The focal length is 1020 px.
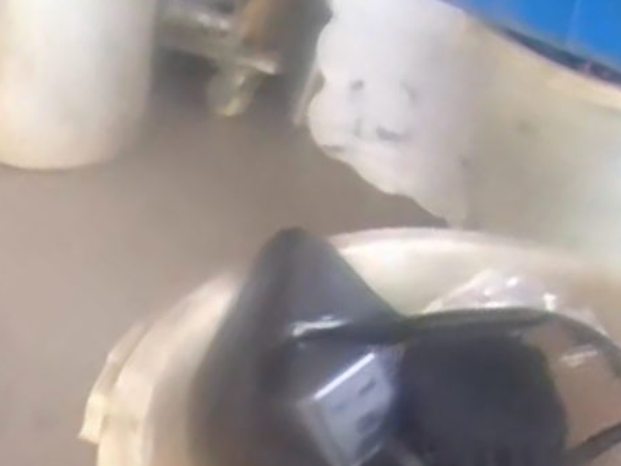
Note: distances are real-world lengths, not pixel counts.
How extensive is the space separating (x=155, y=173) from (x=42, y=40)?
1.098 ft

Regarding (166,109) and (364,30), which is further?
(166,109)

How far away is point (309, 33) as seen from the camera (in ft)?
5.707

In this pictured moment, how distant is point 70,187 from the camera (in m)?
1.743

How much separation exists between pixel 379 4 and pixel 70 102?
0.527 metres

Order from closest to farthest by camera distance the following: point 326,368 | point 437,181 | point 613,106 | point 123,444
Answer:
point 123,444
point 326,368
point 613,106
point 437,181

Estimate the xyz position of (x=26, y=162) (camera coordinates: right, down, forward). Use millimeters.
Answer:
(-468, -116, 1679)

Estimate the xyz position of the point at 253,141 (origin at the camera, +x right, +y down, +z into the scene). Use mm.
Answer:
(-102, -166, 1843)

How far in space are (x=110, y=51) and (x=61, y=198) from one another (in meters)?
0.266

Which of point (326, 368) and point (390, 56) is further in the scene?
point (390, 56)

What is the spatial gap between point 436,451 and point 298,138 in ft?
4.405

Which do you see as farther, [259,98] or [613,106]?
[259,98]

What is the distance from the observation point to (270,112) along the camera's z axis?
72.54 inches

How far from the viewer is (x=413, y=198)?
1.675 metres

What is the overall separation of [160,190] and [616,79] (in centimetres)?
97.8

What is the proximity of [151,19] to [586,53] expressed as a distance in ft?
3.148

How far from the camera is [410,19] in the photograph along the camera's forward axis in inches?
63.45

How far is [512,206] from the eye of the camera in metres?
1.117

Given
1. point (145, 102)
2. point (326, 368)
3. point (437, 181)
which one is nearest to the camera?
point (326, 368)

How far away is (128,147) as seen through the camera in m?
1.804

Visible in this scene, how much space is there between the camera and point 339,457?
1.682 feet

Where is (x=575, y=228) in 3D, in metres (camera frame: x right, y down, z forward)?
(0.270, -0.005, 1.049)

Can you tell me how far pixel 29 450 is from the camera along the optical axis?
113.1cm
